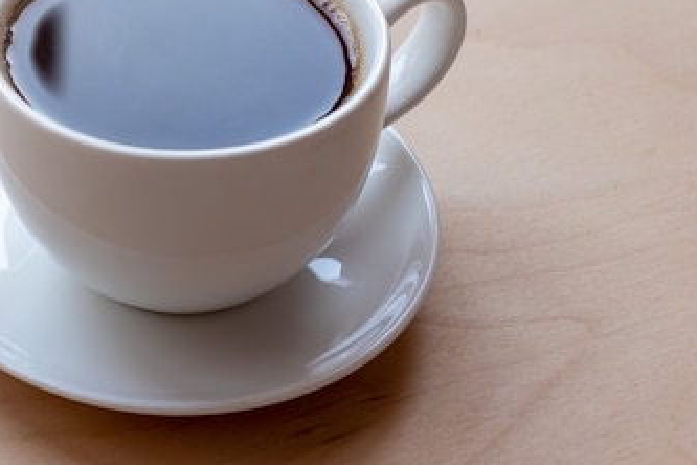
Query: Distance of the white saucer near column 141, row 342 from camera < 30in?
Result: yes
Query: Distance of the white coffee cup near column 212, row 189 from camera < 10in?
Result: no
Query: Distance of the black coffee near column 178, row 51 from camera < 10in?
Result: no
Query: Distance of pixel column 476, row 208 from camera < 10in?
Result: no
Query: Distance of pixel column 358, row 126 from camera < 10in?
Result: no
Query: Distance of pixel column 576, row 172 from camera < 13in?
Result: no
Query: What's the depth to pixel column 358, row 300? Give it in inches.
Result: Estimated at 22.2in.
